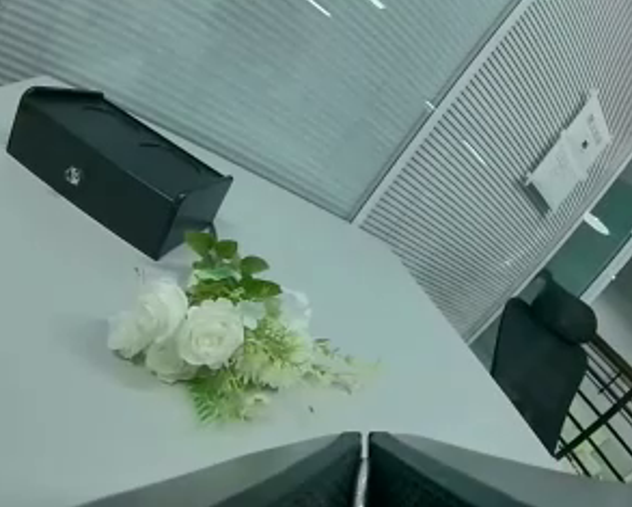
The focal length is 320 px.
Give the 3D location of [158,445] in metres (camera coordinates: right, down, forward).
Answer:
(-0.106, 0.122, 0.185)

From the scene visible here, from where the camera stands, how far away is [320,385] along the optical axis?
319 mm

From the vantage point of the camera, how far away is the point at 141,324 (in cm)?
18.8

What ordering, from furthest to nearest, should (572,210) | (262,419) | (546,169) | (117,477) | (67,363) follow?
(572,210) > (546,169) > (262,419) > (67,363) > (117,477)

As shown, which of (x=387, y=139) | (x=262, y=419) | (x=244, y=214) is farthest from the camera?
(x=387, y=139)

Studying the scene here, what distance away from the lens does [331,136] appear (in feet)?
2.821

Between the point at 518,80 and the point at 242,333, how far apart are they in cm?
117.1

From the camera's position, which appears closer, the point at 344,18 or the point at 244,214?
the point at 244,214

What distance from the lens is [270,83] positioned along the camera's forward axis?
29.23 inches

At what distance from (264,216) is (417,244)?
715mm

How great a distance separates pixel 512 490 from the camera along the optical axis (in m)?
0.056

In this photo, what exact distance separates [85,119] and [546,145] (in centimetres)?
140.8

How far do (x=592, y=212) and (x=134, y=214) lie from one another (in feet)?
6.814

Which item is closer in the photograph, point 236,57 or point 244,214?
point 244,214

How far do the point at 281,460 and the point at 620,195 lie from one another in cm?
232.4

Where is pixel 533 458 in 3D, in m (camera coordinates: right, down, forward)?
(0.355, 0.341, 0.406)

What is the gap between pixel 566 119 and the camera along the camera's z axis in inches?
40.33

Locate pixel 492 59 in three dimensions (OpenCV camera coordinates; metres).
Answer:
(0.520, -0.609, 0.835)

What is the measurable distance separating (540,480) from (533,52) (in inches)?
49.40

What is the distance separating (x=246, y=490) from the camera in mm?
67

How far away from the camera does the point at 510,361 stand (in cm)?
80.7

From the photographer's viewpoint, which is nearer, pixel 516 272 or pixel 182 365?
pixel 182 365

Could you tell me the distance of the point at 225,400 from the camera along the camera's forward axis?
8.66 inches
